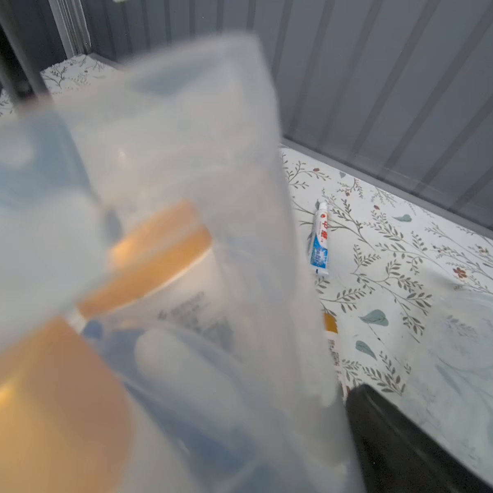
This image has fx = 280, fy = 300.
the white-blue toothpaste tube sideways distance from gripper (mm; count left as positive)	-133
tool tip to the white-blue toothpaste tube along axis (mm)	260
